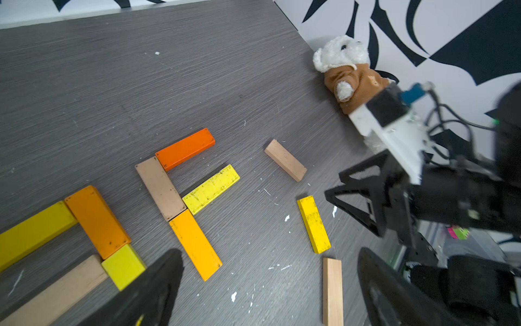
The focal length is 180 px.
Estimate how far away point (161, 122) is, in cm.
31.5
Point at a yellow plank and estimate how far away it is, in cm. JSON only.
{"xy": [51, 226], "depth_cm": 21.1}
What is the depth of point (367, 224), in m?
0.212
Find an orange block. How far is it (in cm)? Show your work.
Location: (180, 152)
Endpoints: (160, 162), (211, 134)
Size in the image = sqrt((211 - 160)^2 + (162 - 134)^2) = 58 px
Real size ≈ 9.0 cm
Depth = focal length * real size / size in the image = 180 * 9.0 / 58 = 27.9 cm
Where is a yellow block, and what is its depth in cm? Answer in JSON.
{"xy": [321, 243], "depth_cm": 32.3}
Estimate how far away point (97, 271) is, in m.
0.211
